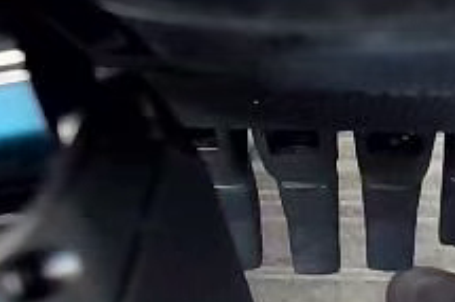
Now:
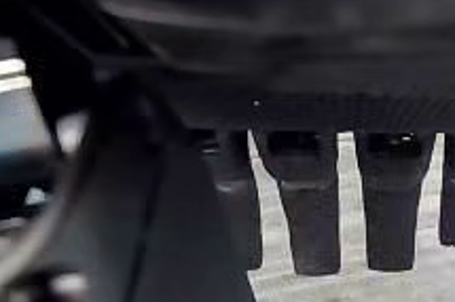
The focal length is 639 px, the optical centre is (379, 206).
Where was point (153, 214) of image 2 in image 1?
on the gripper
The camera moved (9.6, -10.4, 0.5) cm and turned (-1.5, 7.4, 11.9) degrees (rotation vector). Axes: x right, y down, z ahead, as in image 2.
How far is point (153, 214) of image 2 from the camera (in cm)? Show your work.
Match in image 1: it moves with the camera, so can't triangulate
Estimated depth ≈ 6.0 cm
